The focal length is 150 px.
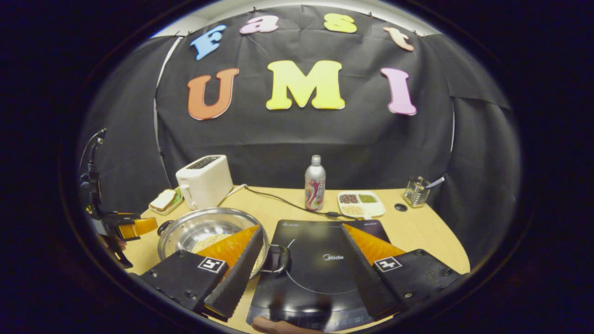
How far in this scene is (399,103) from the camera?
52.8 centimetres

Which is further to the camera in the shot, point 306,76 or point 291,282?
point 306,76

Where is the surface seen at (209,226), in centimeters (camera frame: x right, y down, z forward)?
(-24.1, 17.3, 33.0)

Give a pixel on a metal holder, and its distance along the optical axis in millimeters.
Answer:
(417,191), 412 millimeters

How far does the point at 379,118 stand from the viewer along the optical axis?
0.586 m

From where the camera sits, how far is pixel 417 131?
565 mm

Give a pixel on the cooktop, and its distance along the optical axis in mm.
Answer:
[319,264], 237 mm

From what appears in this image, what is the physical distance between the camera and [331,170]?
709 millimetres

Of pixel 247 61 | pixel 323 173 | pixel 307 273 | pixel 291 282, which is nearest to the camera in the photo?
pixel 291 282

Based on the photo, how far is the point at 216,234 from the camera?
31.5cm

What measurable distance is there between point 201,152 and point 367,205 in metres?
0.802

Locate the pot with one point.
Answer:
(195,227)

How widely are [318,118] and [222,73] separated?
0.568 m

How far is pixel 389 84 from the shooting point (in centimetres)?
50.8

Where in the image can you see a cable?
[332, 214]

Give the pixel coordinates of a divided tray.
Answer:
[360, 203]

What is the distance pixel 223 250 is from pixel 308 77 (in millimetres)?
733

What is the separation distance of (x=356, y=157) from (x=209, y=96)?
2.683ft

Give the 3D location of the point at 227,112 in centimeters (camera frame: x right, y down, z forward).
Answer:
(-33.9, -31.2, 61.1)

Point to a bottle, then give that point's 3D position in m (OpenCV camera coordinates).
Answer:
[315,189], at (0.053, 0.067, 0.458)

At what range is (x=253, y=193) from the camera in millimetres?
607

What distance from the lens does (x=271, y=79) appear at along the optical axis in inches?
22.43

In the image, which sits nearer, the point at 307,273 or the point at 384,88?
the point at 307,273
